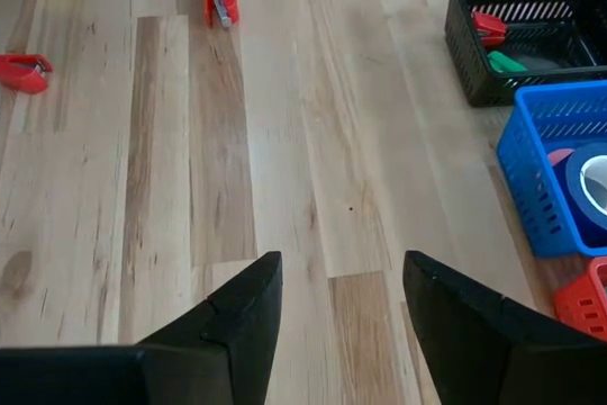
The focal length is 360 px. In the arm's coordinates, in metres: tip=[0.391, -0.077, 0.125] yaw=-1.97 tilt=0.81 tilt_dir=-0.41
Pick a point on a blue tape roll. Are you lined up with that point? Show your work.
Blue tape roll: at (603, 162)
Spot straight below the gripper: (326, 326)
Error right in the image ≈ 0.170 m
Error up in the image ≈ 0.091 m
Image right, in the arm's axes = (cos(yaw), sin(yaw)) = (cos(-1.97), sin(-1.97)) = (-0.389, -0.921)
Image up, in the arm's axes = (-sin(yaw), cos(yaw)) = (0.921, -0.389)
Move = error right · image right + error up · image up = 0.170 · (-0.389, -0.921) + 0.091 · (0.921, -0.389) = (0.018, -0.192) m
New position = tip + move = (0.391, -0.077) + (0.018, -0.192) = (0.409, -0.269) m
Distance to move = √(0.018² + (-0.192)²) = 0.193 m
Lined up (within 0.02 m)? 0.193 ≥ 0.02, so no
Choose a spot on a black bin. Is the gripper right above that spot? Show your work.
Black bin: at (578, 39)
Spot straight below the gripper: (326, 326)
Error right in the image ≈ 0.231 m
Error up in the image ≈ 0.249 m
Image right, in the arm's axes = (cos(yaw), sin(yaw)) = (cos(-1.97), sin(-1.97)) = (-0.389, -0.921)
Image up, in the arm's axes = (-sin(yaw), cos(yaw)) = (0.921, -0.389)
Move = error right · image right + error up · image up = 0.231 · (-0.389, -0.921) + 0.249 · (0.921, -0.389) = (0.139, -0.310) m
New position = tip + move = (0.391, -0.077) + (0.139, -0.310) = (0.530, -0.387) m
Distance to move = √(0.139² + (-0.310)²) = 0.340 m
Lined up (within 0.02 m)? 0.340 ≥ 0.02, so no
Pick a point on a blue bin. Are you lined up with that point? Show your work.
Blue bin: at (574, 114)
Spot straight below the gripper: (326, 326)
Error right in the image ≈ 0.180 m
Error up in the image ≈ 0.143 m
Image right, in the arm's axes = (cos(yaw), sin(yaw)) = (cos(-1.97), sin(-1.97)) = (-0.389, -0.921)
Image up, in the arm's axes = (-sin(yaw), cos(yaw)) = (0.921, -0.389)
Move = error right · image right + error up · image up = 0.180 · (-0.389, -0.921) + 0.143 · (0.921, -0.389) = (0.062, -0.221) m
New position = tip + move = (0.391, -0.077) + (0.062, -0.221) = (0.453, -0.298) m
Distance to move = √(0.062² + (-0.221)²) = 0.230 m
Lined up (within 0.02 m)? 0.230 ≥ 0.02, so no
